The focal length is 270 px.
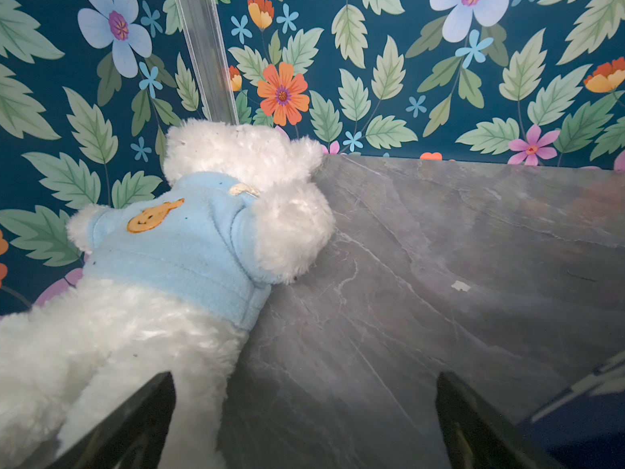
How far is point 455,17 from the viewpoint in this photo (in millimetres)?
331

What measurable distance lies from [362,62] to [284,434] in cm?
41.3

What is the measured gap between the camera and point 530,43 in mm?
329

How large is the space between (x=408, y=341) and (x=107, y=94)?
37.0 centimetres

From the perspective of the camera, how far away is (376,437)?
0.16m

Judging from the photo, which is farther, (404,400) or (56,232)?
(56,232)

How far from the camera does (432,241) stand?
0.27m

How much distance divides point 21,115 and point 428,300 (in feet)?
1.21

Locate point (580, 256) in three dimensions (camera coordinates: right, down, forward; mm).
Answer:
(246, 19, 250)

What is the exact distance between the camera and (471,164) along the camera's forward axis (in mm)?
391

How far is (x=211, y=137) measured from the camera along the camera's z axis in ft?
0.73

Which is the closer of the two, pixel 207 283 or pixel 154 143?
pixel 207 283

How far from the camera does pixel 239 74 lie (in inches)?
16.96

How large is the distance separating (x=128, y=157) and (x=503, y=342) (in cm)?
41.0

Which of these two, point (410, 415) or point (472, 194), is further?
point (472, 194)

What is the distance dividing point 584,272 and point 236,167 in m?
0.31

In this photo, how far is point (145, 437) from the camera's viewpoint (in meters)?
0.08

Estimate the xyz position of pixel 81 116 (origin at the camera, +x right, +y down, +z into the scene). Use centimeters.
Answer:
(-23.0, -11.0, 26.5)

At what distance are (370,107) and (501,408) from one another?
376mm

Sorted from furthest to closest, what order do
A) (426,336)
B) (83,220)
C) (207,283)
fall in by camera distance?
(83,220) → (426,336) → (207,283)

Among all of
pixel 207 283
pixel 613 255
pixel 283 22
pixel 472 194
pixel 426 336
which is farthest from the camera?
pixel 283 22

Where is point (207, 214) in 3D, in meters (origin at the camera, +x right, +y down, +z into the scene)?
(-0.069, -0.012, 0.175)

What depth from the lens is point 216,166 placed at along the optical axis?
21.3 centimetres
